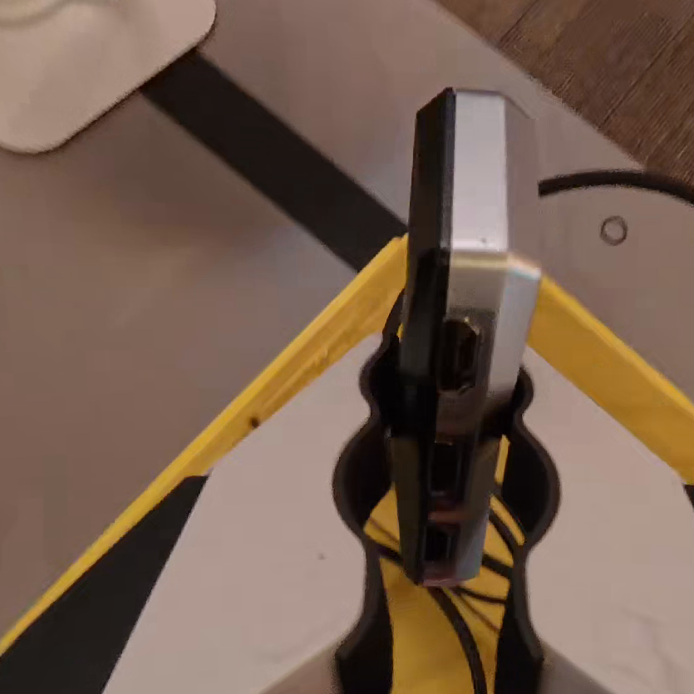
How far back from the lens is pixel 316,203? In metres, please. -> about 0.446 metres
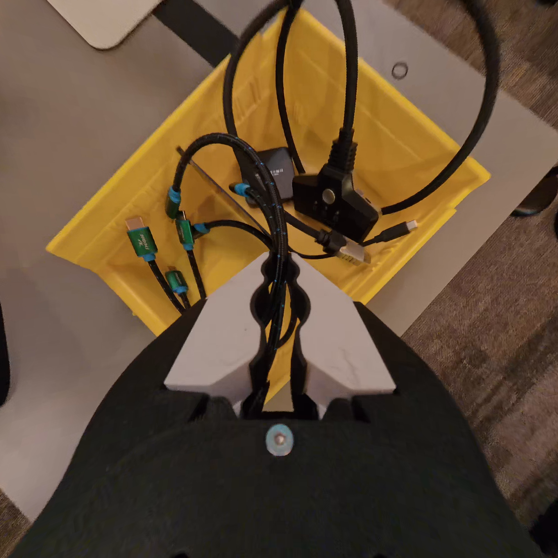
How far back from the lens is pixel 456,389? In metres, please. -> about 0.921 metres
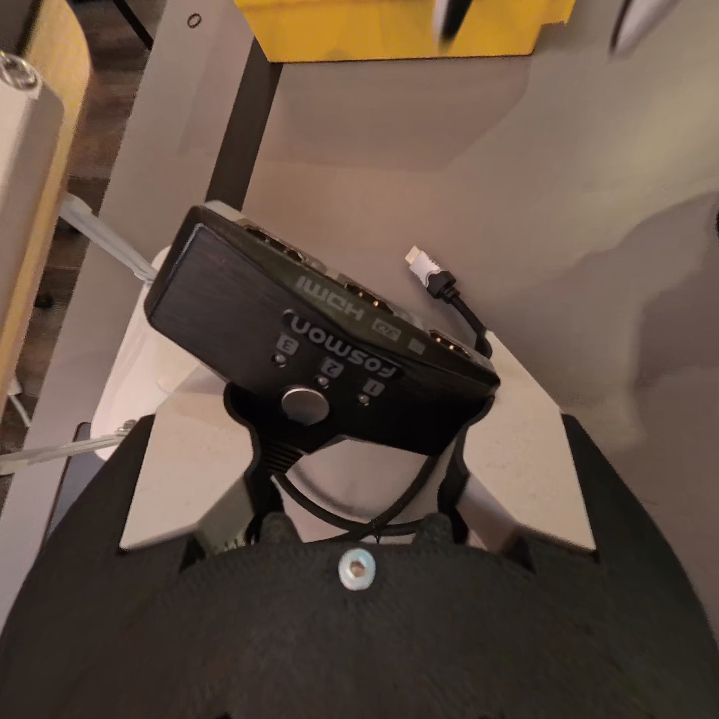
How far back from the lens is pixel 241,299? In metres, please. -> about 0.074 metres
